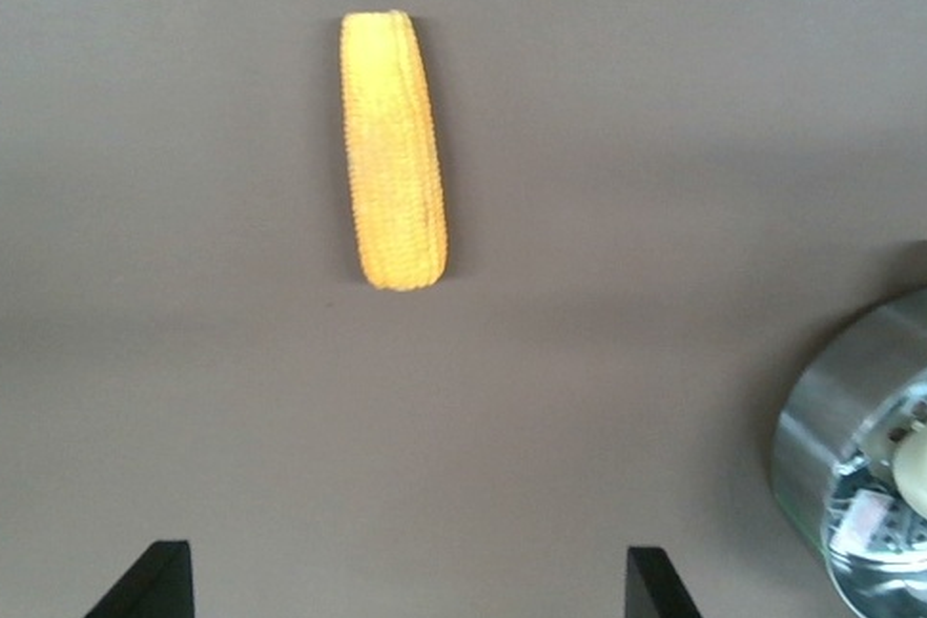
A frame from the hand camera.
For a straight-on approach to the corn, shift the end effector three centimetres to the left and twelve centimetres up.
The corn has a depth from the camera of thirty-nine centimetres.
